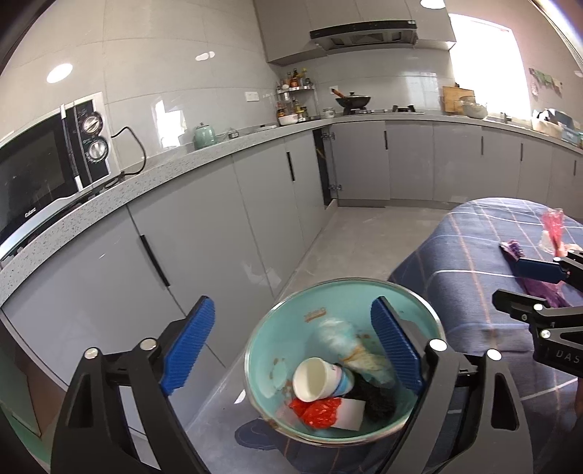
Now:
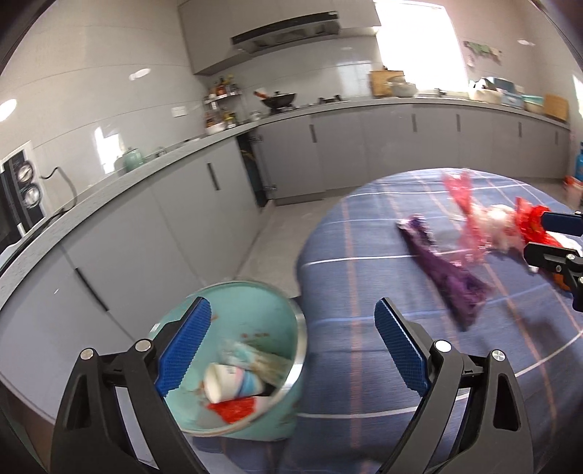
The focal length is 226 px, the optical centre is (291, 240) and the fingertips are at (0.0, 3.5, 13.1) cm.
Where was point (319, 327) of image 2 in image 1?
[466, 330]
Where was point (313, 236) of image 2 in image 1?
[433, 245]
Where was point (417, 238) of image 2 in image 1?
[517, 261]
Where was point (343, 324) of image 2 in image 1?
[484, 328]
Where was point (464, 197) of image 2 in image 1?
[557, 233]
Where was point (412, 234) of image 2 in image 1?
[514, 258]
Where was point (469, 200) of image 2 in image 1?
[559, 236]
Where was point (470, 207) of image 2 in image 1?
[559, 242]
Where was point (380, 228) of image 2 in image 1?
[487, 247]
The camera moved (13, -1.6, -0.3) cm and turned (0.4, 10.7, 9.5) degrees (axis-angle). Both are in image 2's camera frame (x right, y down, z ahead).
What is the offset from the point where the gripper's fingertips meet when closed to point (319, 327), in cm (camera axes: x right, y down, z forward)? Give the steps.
Same point in image 1: (466, 330)
Lens distortion: too large to triangulate
Depth by eye ≈ 19.9 cm
Right of the camera ≈ 2.6 cm
Down from the camera ≈ 8.2 cm
Offset = (right, down, depth) − fingertips = (2.6, 8.2, 19.9) − (0.0, 3.5, 13.1) = (2.6, 4.7, 6.8) cm
Would closing now pinch that exact spot? no
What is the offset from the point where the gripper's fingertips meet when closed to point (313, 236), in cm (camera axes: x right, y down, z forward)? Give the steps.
Same point in image 1: (433, 245)
Lens distortion: too large to triangulate
Depth by eye ≈ 34.6 cm
Right of the camera = (x − centre x) × depth / focal length = (313 − 291) × 34.6 / 226 = 3.4 cm
Down from the camera = (y − centre y) × depth / focal length = (236 − 240) × 34.6 / 226 = -0.6 cm
Offset = (right, down, depth) − fingertips = (3.4, -0.6, 34.6) − (0.0, 3.5, 13.1) = (3.4, -4.1, 21.5) cm
Would closing now pinch that exact spot? no
